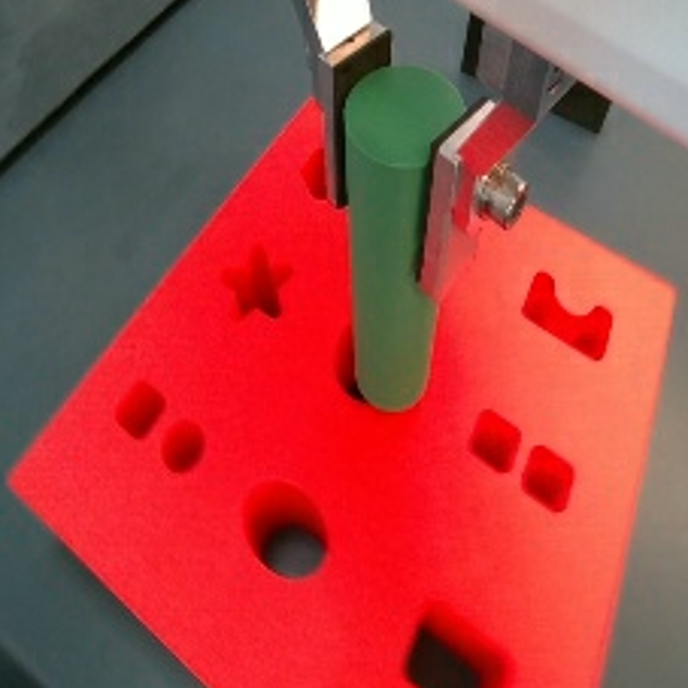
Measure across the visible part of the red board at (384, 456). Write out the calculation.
True size ≈ 23.0 cm
Edge pixels: (121, 334), (622, 567)
Size in the image = √((622 − 121)² + (567 − 334)²) = 553 px
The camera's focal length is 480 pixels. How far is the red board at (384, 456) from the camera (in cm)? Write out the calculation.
Distance from the camera = focal length × true size ÷ size in the image = 480 × 23.0 ÷ 553 = 20.0 cm
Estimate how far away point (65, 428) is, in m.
0.203
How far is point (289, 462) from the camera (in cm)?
20.0
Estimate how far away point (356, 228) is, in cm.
13.9
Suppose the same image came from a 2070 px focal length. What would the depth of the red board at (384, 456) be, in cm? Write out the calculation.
Distance from the camera = focal length × true size ÷ size in the image = 2070 × 23.0 ÷ 553 = 86.1 cm
